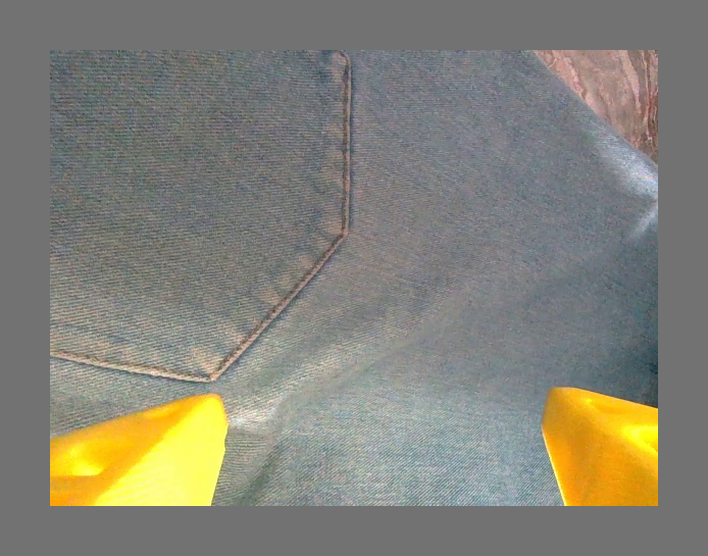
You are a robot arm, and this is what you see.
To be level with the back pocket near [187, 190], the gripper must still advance 3 in.
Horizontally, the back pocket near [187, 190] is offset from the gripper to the left.
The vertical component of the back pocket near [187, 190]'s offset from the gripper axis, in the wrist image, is 1 in up.
